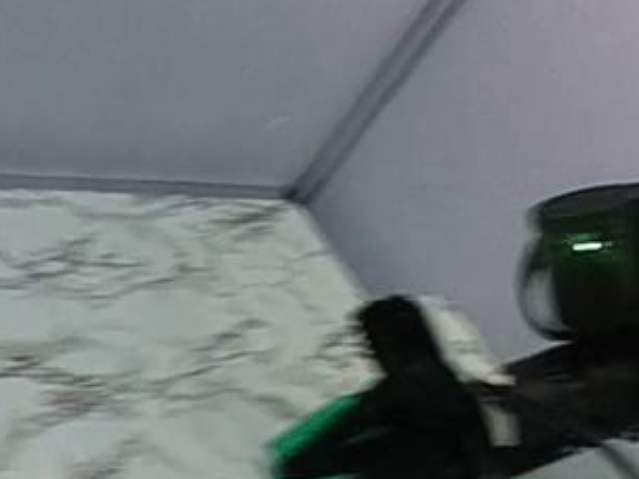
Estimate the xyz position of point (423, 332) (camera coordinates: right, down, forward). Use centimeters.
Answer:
(3.8, 3.4, 25.9)

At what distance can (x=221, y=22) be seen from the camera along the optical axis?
2.167 ft

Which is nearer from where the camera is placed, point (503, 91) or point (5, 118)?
point (5, 118)

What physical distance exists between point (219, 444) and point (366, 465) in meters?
0.251

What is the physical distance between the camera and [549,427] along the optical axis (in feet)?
1.034

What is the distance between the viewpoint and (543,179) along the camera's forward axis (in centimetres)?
73.3

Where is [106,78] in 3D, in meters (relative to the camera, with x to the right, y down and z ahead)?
(-0.198, -0.151, 0.632)

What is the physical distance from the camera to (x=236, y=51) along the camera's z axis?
27.61 inches

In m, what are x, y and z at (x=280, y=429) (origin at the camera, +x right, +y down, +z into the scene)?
(-0.033, 0.163, 0.594)

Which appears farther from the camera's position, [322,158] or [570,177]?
[322,158]

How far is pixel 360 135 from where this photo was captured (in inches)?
35.12

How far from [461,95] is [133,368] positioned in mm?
481

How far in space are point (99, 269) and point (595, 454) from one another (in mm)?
529

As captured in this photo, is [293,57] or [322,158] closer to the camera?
[293,57]

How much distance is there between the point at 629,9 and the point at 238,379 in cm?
53.4

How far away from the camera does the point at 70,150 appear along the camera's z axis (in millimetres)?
672

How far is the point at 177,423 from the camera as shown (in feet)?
1.761

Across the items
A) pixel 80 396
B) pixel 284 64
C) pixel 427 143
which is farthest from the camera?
pixel 427 143

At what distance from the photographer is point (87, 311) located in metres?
0.568

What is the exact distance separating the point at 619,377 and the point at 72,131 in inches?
21.18

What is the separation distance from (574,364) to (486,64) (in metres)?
0.524

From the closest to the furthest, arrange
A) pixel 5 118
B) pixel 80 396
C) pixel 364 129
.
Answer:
1. pixel 80 396
2. pixel 5 118
3. pixel 364 129

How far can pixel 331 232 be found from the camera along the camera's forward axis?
927 mm
